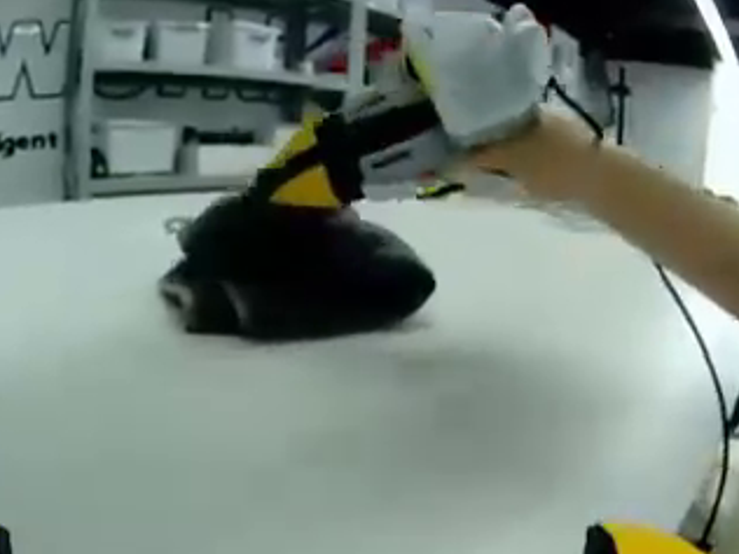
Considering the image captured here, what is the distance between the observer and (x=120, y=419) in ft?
0.711

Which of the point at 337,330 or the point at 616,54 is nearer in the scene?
the point at 337,330

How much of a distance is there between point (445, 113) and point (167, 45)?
7.824ft

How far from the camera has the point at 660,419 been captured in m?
0.275

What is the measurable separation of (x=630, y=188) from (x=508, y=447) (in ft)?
0.562

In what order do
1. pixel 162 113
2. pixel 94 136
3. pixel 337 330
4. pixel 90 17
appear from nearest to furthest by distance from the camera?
pixel 337 330 < pixel 90 17 < pixel 94 136 < pixel 162 113

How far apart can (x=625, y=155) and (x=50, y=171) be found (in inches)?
110.08

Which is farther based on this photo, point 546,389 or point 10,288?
point 10,288

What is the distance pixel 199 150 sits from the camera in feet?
8.015

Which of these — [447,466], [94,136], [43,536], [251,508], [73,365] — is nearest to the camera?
[43,536]

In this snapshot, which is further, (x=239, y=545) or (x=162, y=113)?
(x=162, y=113)

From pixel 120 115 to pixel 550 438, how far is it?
2.870 meters

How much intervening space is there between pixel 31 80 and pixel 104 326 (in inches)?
102.80

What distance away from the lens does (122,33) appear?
1.973 m

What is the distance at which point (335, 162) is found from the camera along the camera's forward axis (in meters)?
0.320

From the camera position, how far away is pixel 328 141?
0.326 m

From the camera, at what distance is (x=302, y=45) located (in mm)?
3176

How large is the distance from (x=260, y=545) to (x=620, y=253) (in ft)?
3.263

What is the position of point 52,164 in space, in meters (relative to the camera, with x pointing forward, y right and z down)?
(2.276, -1.703, -0.658)

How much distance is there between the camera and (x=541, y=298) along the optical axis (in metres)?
0.527

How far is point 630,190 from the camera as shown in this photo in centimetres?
27.4

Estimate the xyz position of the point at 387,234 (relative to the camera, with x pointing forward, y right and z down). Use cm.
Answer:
(40.4, 1.5, -3.4)

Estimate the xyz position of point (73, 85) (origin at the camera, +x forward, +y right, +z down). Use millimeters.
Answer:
(2243, -1577, -1105)
